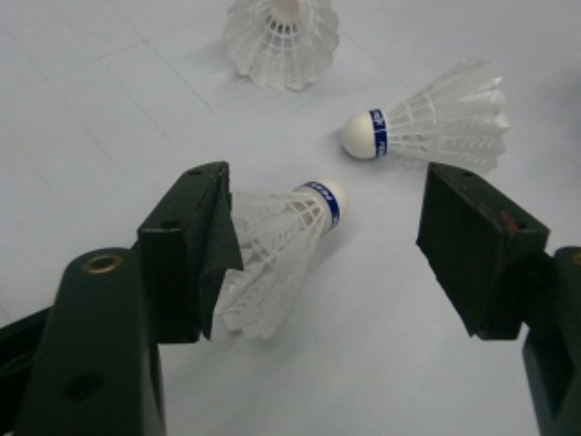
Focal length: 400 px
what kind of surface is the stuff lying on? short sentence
The items are on a flat white surface with faint lines on it.
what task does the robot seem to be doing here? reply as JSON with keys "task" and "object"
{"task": "reaching to pick up", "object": "shuttlecock"}
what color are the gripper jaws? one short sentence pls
The gripper jaws are black.
I'd like the distance from the camera to the shuttlecock at (280,240).
14.8 cm
